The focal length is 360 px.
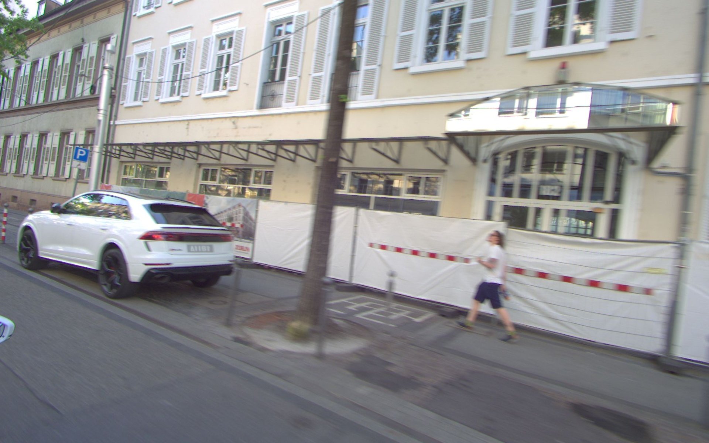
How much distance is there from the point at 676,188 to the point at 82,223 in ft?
34.9

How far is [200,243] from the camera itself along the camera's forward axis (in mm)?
6311

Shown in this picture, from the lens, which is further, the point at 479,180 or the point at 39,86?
the point at 39,86

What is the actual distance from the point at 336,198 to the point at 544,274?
4147 mm

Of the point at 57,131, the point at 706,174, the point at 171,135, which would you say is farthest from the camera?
the point at 57,131

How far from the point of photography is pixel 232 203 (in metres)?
11.4

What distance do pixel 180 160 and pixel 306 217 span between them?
7.42 meters

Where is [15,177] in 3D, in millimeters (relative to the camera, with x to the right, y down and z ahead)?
(-21331, -3256, 22843)

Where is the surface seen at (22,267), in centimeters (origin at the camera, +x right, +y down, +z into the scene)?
(-663, 68, 725)

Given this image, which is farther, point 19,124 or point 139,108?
point 19,124

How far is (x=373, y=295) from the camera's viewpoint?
8810 mm

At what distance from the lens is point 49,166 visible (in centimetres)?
2030

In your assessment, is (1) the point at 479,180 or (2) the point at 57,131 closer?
(1) the point at 479,180

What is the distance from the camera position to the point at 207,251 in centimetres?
635

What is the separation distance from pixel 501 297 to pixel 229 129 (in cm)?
1064

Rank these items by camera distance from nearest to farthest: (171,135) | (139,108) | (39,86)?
(171,135), (139,108), (39,86)

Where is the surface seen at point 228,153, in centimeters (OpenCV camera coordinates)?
(-406, -237, 1157)

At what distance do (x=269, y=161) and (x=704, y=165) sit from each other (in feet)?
34.1

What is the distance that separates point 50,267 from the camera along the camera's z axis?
783 centimetres

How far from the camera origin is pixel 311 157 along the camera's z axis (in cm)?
1072

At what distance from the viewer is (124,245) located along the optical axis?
18.9 ft

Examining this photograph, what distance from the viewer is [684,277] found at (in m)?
5.68

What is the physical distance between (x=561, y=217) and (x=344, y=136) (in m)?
5.11
